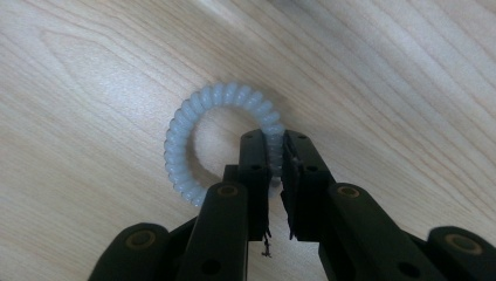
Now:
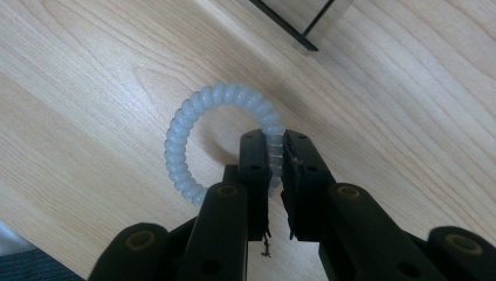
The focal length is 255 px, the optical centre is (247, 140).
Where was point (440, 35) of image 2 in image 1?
out of view
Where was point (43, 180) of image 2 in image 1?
out of view
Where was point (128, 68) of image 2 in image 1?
[33, 33]
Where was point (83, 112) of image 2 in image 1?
out of view
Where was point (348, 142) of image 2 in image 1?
[322, 110]
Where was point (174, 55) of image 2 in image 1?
[92, 12]
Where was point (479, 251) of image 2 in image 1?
on the gripper
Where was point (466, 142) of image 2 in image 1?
[466, 101]
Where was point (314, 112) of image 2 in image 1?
[277, 76]
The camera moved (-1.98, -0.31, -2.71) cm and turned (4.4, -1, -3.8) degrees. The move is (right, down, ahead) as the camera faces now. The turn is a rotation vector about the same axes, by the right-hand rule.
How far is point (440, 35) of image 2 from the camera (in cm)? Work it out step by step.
Same point in image 1: out of view, so can't triangulate
Depth by eye ≈ 13.1 cm
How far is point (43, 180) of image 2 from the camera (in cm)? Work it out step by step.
Same point in image 1: out of view, so can't triangulate
Depth by eye ≈ 15.0 cm
